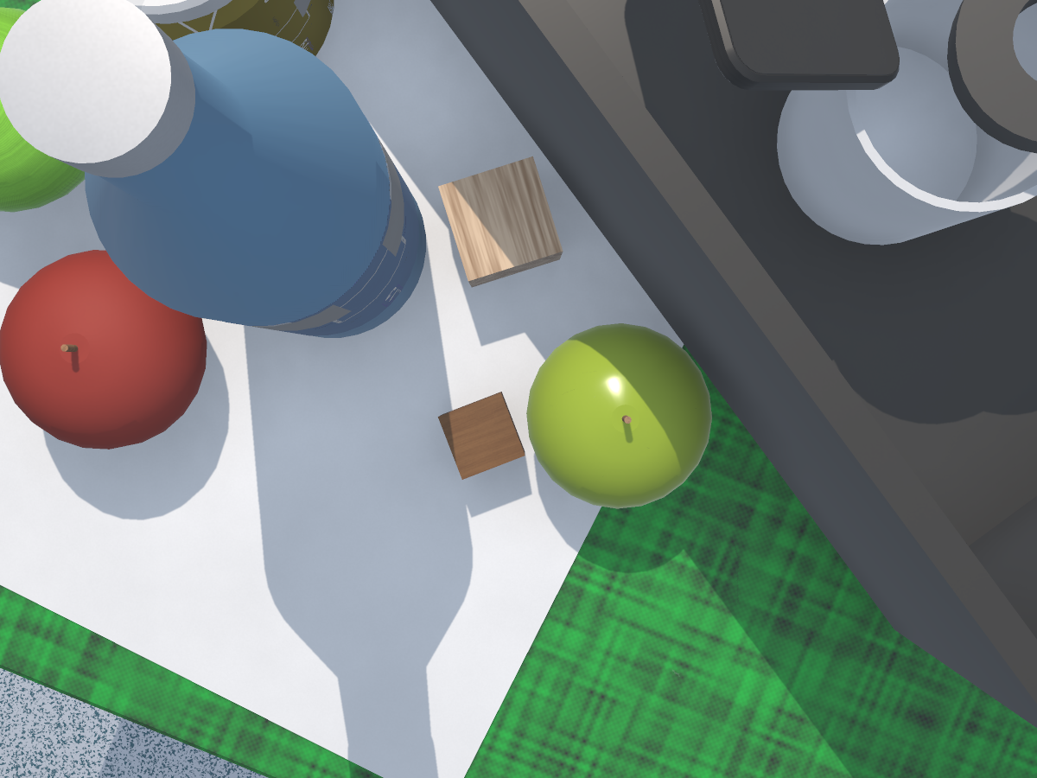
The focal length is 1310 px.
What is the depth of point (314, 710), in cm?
53.0
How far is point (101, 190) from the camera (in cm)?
31.3
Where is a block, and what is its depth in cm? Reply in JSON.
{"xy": [481, 435], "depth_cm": 50.2}
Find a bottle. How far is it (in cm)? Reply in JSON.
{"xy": [219, 167], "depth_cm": 27.2}
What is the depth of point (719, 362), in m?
0.472
